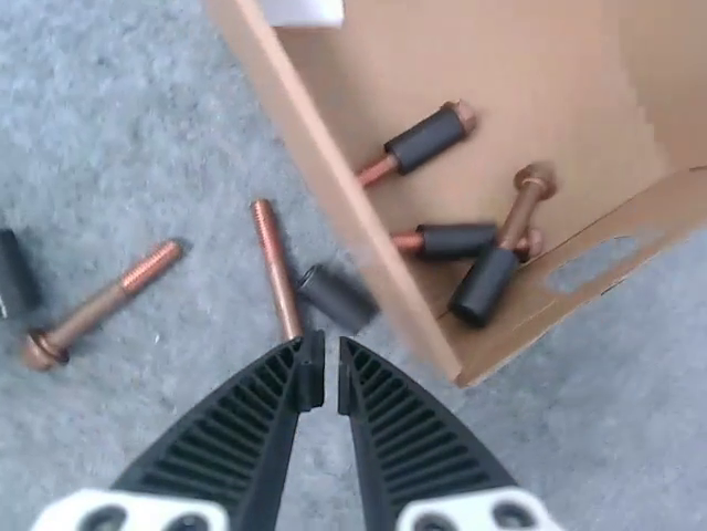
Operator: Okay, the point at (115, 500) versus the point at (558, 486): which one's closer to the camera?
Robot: the point at (115, 500)
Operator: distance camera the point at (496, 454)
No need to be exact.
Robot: 10 inches
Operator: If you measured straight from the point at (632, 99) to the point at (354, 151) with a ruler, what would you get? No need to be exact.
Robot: 6 inches
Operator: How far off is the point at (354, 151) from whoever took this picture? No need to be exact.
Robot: 9 inches
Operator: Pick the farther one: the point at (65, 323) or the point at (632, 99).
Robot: the point at (632, 99)
